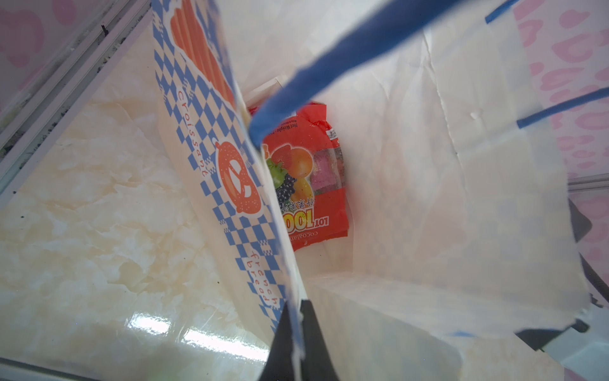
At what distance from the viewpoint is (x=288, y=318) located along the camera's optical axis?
8.0 cm

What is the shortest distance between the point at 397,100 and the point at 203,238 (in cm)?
27.6

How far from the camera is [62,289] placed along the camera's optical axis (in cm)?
23.3

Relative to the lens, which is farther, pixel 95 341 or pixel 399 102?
pixel 95 341

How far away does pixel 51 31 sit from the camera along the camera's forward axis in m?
0.28

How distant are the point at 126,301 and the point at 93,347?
1.93 inches

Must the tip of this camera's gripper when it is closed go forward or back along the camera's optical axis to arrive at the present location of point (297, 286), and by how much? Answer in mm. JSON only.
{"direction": "back", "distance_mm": 26}

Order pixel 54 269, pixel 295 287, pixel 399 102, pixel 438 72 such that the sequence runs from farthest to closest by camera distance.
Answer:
pixel 54 269 > pixel 399 102 > pixel 438 72 > pixel 295 287

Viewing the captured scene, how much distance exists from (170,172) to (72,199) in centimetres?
10.4

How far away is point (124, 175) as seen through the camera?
10.59 inches

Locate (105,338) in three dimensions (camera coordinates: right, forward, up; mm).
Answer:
(-217, 239, -156)

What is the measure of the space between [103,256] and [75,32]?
1.007 feet

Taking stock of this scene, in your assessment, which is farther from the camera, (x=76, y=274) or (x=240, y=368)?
(x=240, y=368)

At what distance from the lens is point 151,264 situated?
26.4 cm

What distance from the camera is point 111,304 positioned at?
9.66 inches

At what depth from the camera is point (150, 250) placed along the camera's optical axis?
26.6 centimetres

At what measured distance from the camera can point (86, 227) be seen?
9.76 inches

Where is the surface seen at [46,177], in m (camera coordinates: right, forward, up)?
(-0.288, 0.243, 0.013)

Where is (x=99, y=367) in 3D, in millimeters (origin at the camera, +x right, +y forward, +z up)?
(-218, 234, -182)

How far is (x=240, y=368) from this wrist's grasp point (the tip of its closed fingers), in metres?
0.26

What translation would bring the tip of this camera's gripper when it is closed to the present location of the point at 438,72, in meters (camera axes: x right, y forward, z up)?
(0.117, 0.082, 0.142)

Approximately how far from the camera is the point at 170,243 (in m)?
0.27

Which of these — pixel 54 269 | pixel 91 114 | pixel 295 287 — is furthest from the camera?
pixel 91 114

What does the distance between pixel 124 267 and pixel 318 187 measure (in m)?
0.25

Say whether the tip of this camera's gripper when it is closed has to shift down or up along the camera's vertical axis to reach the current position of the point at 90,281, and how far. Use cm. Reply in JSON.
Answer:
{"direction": "down", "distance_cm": 4.6}

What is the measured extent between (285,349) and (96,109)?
1.162 ft

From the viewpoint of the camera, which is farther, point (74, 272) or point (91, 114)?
point (91, 114)
